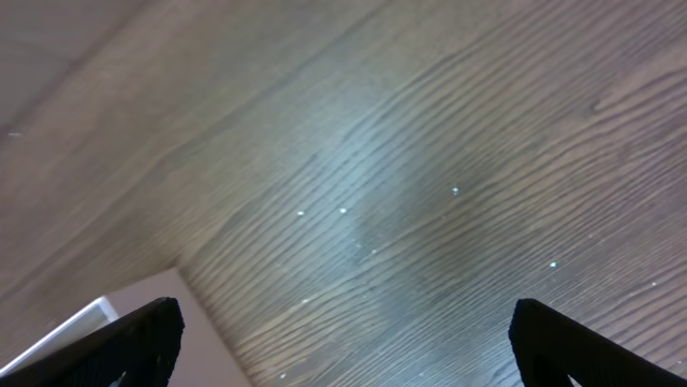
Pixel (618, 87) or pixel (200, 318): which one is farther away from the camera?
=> pixel (200, 318)
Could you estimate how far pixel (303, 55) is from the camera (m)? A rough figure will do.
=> 0.36
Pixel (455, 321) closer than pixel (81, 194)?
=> yes
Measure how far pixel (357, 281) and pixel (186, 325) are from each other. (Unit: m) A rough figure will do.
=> 0.18
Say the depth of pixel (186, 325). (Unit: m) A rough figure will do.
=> 0.36
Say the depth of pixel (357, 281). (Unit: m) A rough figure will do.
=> 0.36
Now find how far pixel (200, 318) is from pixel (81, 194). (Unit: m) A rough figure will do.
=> 0.21
